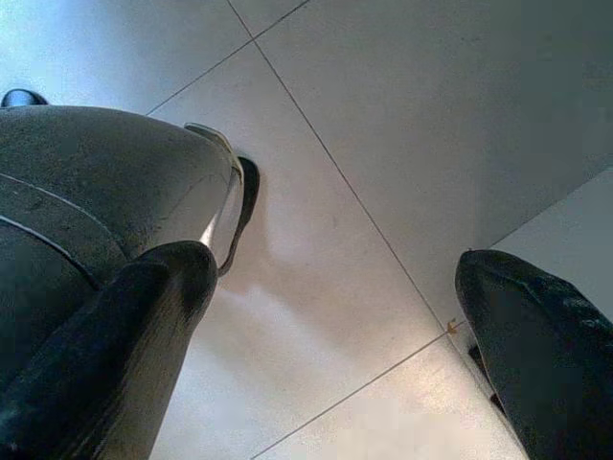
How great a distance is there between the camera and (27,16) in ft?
1.77

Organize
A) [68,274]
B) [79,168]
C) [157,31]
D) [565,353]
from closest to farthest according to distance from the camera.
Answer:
1. [565,353]
2. [68,274]
3. [79,168]
4. [157,31]

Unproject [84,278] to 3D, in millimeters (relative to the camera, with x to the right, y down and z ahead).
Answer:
(-51, 12, 88)

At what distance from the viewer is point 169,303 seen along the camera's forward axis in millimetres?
74

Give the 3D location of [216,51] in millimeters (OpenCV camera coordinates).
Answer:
(-129, -251, 559)

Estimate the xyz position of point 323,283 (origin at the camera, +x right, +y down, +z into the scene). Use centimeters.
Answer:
(2.7, 9.4, 63.6)

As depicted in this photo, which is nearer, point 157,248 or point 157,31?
point 157,248

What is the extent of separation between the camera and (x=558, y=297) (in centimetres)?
6.9

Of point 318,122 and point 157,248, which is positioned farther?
point 318,122

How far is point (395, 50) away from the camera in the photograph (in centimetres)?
57.8

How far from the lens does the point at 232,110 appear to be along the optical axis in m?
0.57

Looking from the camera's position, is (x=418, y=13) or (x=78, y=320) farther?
(x=418, y=13)

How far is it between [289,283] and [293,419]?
0.25 metres

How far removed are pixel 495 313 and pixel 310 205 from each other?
530 mm

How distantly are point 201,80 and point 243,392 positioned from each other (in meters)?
0.51

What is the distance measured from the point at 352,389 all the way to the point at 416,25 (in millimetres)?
597

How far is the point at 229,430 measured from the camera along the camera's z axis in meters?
0.67

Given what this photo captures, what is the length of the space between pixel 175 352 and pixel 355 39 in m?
0.58

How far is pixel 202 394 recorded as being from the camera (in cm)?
65.4

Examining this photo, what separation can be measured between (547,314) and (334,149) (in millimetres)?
547

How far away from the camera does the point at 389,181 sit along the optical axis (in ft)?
2.02

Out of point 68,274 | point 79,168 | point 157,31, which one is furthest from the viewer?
point 157,31

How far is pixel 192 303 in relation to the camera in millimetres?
89
